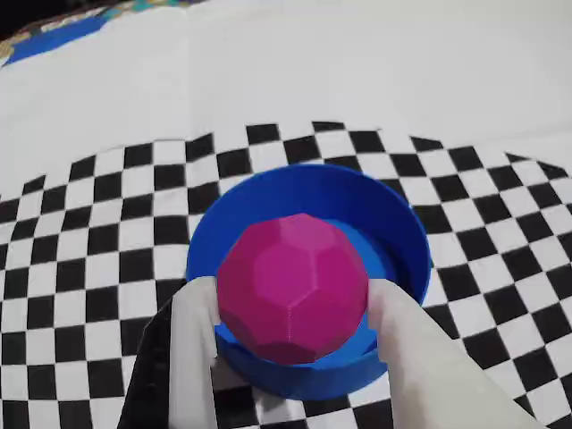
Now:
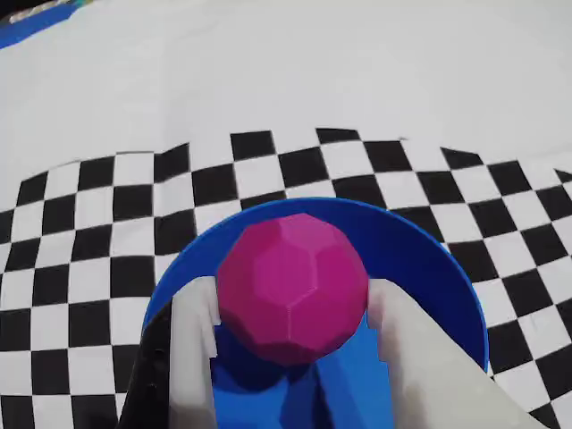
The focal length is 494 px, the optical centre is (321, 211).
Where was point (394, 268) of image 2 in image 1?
[368, 219]
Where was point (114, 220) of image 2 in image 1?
[155, 190]
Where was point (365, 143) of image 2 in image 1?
[349, 132]
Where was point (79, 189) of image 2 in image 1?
[124, 168]
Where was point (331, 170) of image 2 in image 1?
[323, 152]
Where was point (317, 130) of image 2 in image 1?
[313, 122]
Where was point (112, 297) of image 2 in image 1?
[154, 245]
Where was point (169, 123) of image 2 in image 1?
[196, 118]
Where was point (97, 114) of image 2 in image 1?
[135, 111]
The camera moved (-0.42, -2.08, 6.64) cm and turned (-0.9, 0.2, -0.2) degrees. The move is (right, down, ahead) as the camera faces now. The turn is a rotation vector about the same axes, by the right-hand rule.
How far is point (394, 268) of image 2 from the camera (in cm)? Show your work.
In image 1: (368, 219)
Lens distortion: small
Without the rotation = (368, 219) rotated by (0.9, -0.2, 0.2) degrees = (366, 211)
Shift in y = 211 - 268 = -57 px
Pixels from centre = 211 - 211 = 0 px
Depth = (focal length * move down - pixels from centre * move ahead) / shift = (494 * (-2.08) - 0 * 6.64) / (-57) = (-1027.52 - 0) / (-57) = -1027.52 / (-57) = 18.0 cm
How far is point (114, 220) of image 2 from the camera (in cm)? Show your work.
In image 1: (155, 190)
Lens distortion: too large to triangulate
Depth by eye ≈ 20.3 cm
